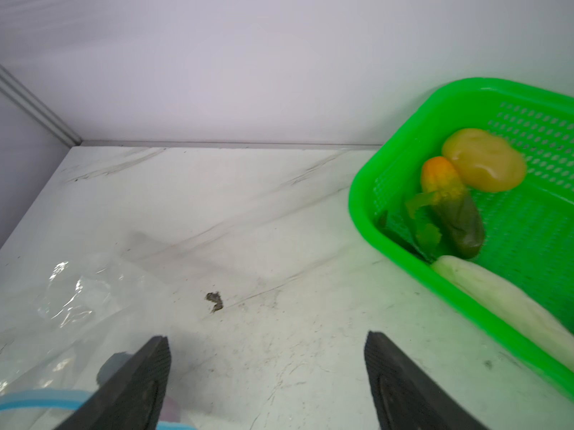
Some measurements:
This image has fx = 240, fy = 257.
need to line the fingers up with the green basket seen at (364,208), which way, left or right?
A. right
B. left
A.
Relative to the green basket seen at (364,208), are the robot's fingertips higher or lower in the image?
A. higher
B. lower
B.
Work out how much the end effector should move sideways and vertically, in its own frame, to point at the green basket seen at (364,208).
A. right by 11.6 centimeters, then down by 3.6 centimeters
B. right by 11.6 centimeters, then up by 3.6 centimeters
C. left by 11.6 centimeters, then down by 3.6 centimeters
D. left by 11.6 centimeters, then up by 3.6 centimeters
A.
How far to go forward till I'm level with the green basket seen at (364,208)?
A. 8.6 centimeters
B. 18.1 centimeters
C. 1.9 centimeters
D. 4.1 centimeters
B.
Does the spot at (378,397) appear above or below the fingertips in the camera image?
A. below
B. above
A.
